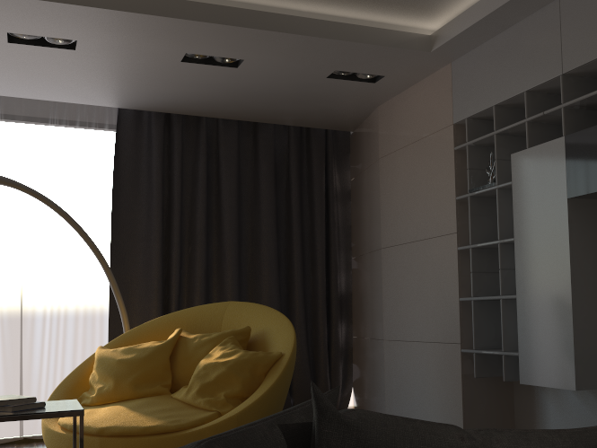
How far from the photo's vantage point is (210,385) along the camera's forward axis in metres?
4.31

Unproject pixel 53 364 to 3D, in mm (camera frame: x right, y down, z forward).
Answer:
(-1858, 1083, 6303)

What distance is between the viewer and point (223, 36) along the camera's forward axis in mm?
4630

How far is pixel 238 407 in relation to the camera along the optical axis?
4.09 meters

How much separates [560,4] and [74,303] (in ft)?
14.1

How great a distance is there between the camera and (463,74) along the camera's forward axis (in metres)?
4.87

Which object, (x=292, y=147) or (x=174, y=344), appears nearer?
(x=174, y=344)

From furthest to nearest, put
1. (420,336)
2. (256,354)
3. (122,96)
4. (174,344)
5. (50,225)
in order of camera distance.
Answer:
1. (50,225)
2. (122,96)
3. (420,336)
4. (174,344)
5. (256,354)

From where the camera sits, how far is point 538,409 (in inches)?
183

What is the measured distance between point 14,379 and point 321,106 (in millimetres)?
3087

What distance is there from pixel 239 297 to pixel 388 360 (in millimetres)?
1425

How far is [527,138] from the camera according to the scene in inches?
165

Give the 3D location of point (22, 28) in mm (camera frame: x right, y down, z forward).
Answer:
(-1480, -1060, 4560)

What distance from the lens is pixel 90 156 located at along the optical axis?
6625 millimetres

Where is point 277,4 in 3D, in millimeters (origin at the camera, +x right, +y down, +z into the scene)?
(-110, -1259, 4640)

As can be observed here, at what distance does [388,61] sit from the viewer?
503cm

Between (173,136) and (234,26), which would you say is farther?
(173,136)

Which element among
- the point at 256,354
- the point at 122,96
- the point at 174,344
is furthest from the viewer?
the point at 122,96

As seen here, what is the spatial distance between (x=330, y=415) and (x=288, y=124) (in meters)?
5.79

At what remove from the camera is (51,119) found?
255 inches

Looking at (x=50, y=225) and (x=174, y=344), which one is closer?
(x=174, y=344)

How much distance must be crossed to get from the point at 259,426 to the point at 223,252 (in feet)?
18.0

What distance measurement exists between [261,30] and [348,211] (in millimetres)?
2794
